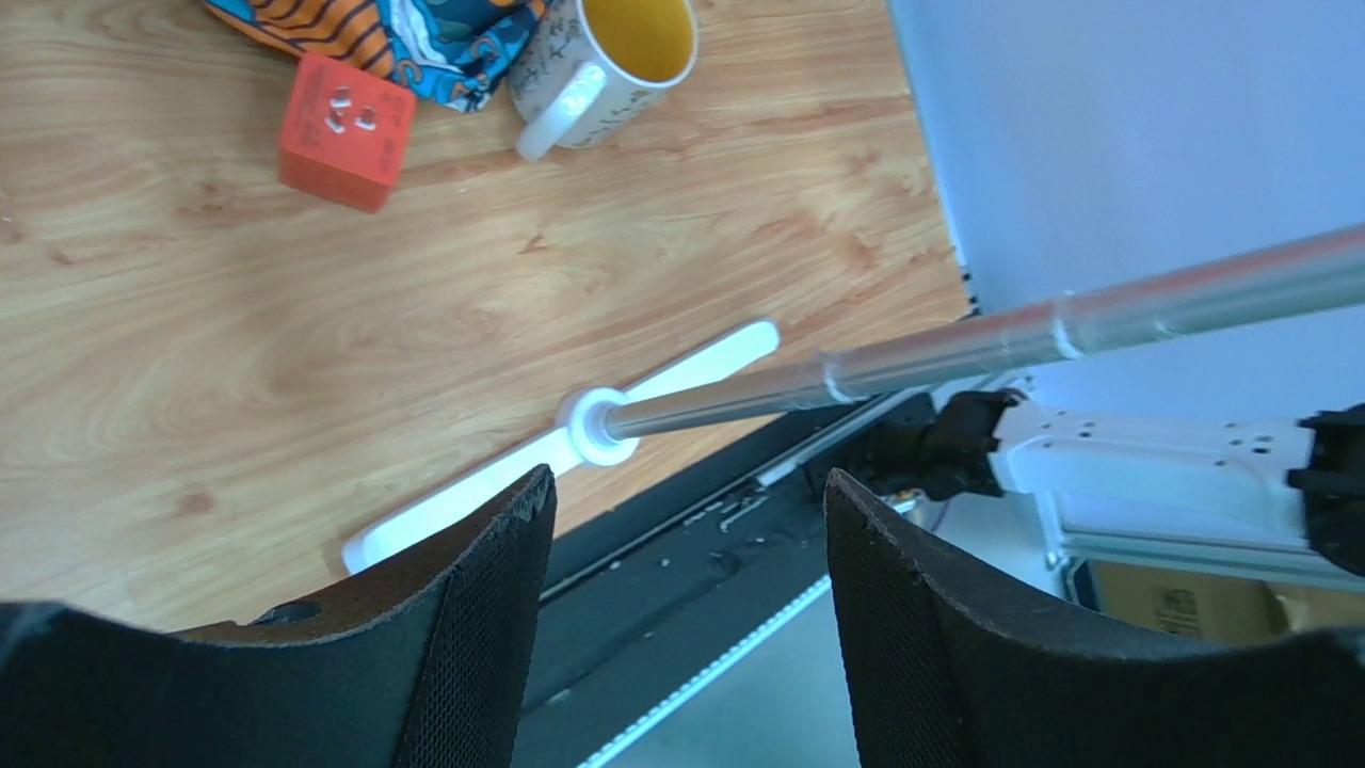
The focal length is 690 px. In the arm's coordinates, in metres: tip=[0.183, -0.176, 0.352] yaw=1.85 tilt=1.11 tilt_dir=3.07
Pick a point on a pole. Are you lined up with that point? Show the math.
Pole: pixel (1296, 278)
Spot straight below the gripper: (375, 471)
Offset right in the image ~ 0.131 m
Offset up in the image ~ 0.050 m
Image right, in the arm's axes = (cos(yaw), sin(yaw)) = (cos(1.85), sin(1.85)) = (-0.276, 0.961)
Image up, in the arm's axes = (-sin(yaw), cos(yaw)) = (-0.961, -0.276)
Move = offset right * image right + offset up * image up = 0.131 * (-0.276, 0.961) + 0.050 * (-0.961, -0.276) = (-0.084, 0.112) m
Goal = tip + move = (0.183, -0.176) + (-0.084, 0.112) = (0.099, -0.064) m
Distance to move = sqrt((-0.084)**2 + 0.112**2) = 0.140 m
Lined up (within 0.02 m)? 0.140 >= 0.02, so no
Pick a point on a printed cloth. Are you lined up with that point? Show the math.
Printed cloth: pixel (443, 46)
Spot straight below the gripper: (375, 471)
Offset right in the image ~ 0.014 m
Offset up in the image ~ 0.266 m
Image right, in the arm's axes = (cos(yaw), sin(yaw)) = (cos(1.85), sin(1.85)) = (-0.276, 0.961)
Image up, in the arm's axes = (-sin(yaw), cos(yaw)) = (-0.961, -0.276)
Move = offset right * image right + offset up * image up = 0.014 * (-0.276, 0.961) + 0.266 * (-0.961, -0.276) = (-0.259, -0.060) m
Goal = tip + move = (0.183, -0.176) + (-0.259, -0.060) = (-0.076, -0.236) m
Distance to move = sqrt((-0.259)**2 + (-0.060)**2) = 0.266 m
Lined up (within 0.02 m)? 0.266 >= 0.02, so no
